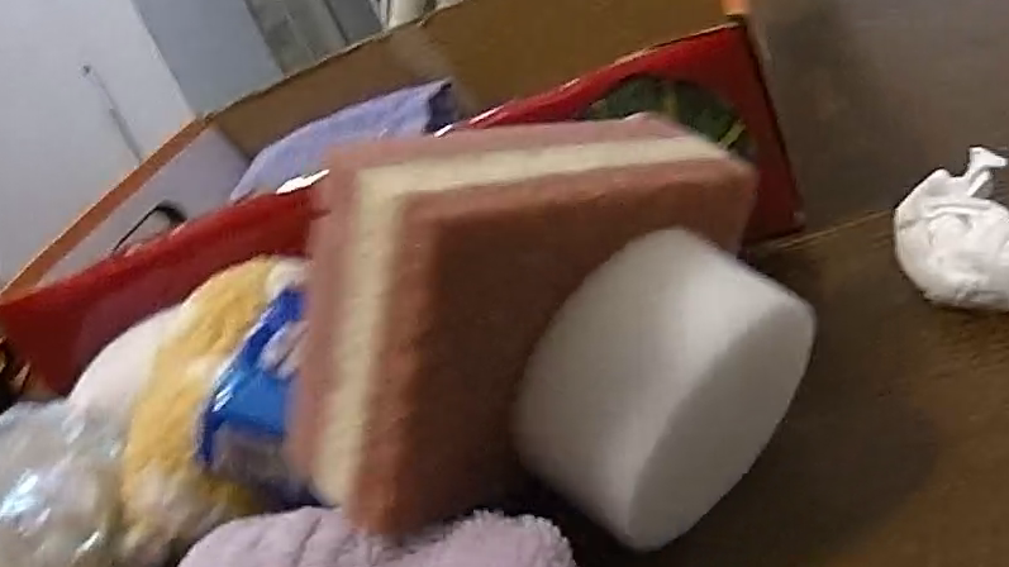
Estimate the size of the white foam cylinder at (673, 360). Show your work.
Real size ≈ 5.6 cm
Endpoints: (577, 505), (739, 262)
Size in the image = √((739 − 577)² + (505 − 262)²) = 292 px
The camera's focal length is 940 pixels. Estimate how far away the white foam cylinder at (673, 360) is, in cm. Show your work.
Distance = focal length × real size ÷ size in the image = 940 × 5.6 ÷ 292 = 18.0 cm
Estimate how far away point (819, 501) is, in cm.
19.2
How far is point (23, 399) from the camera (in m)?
0.491
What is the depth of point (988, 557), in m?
0.159
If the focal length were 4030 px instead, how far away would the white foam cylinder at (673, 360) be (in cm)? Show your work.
Distance = focal length × real size ÷ size in the image = 4030 × 5.6 ÷ 292 = 77.3 cm
